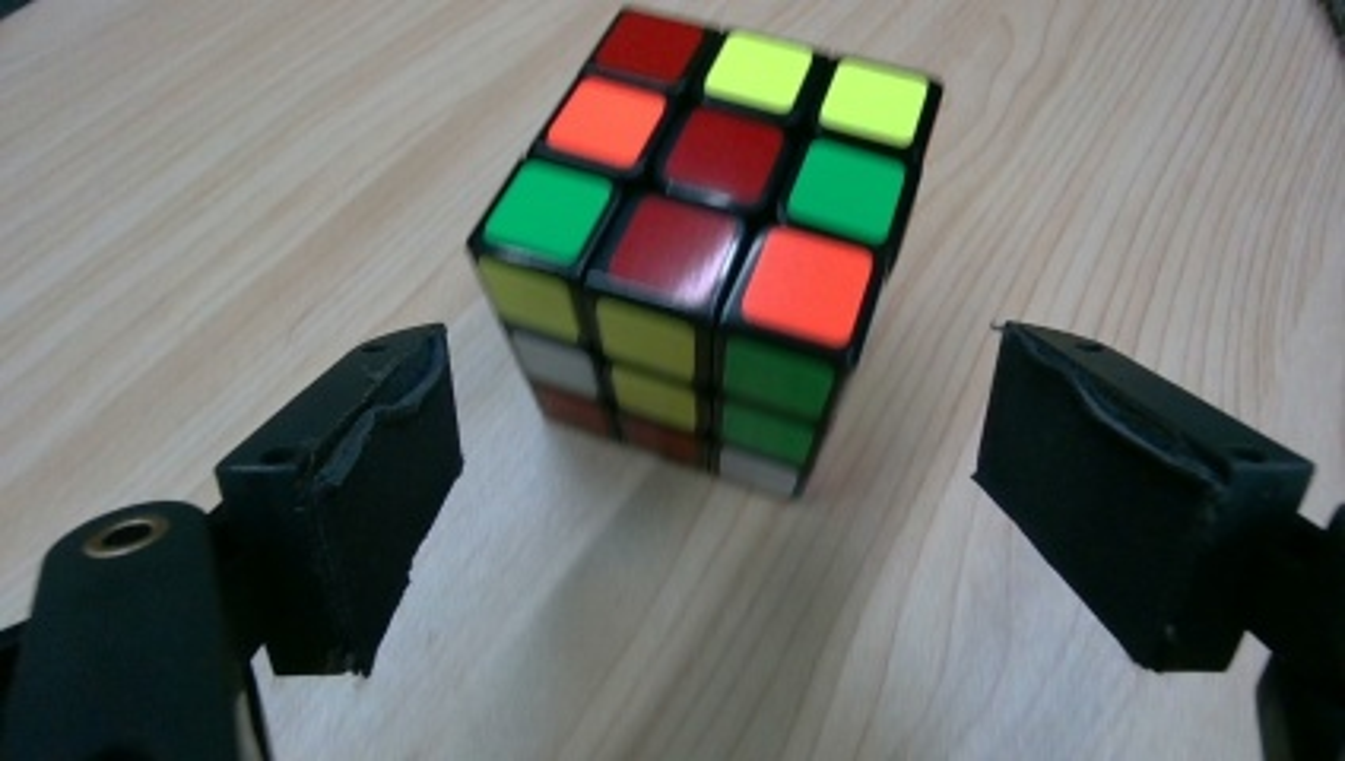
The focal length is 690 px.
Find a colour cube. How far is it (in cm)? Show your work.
Location: (683, 245)
Edge pixels: (513, 171), (877, 293)
Size in pixels = sqrt((877 - 513)^2 + (293 - 171)^2) = 384 px
Actual size: about 5.5 cm
Depth = focal length * actual size / size in pixels = 690 * 5.5 / 384 = 9.9 cm
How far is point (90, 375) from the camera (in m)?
0.152
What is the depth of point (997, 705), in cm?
11.9
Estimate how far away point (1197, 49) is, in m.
0.194
